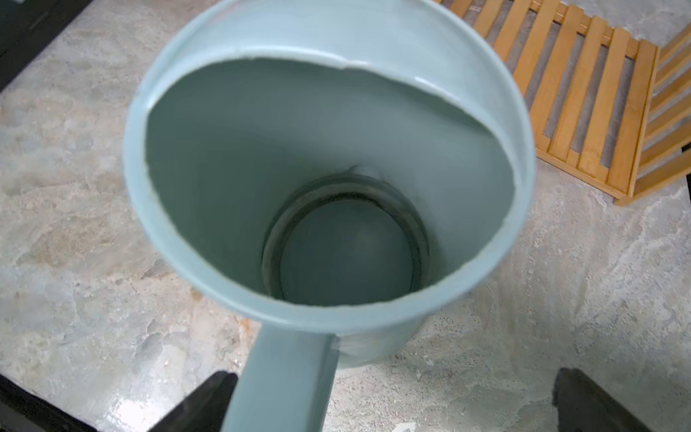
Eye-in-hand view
From the camera, how far is pixel (20, 110)? A rough figure will do. 33 centimetres.
what's the real distance pixel (20, 110) to pixel (65, 157)
A rough figure will do. 6 centimetres.
distance camera pixel (65, 239)
A rough figure will do. 30 centimetres.
pixel (68, 205) further than 50 centimetres from cam
(Y/N) N.
How far away does pixel (539, 420) sit from the point where this was shot? A rough figure will do. 26 centimetres.
does pixel (598, 408) sit closer to the lens than pixel (659, 86) does
(Y/N) Y.
Say the depth of pixel (65, 157). A rough figure will do. 32 centimetres.
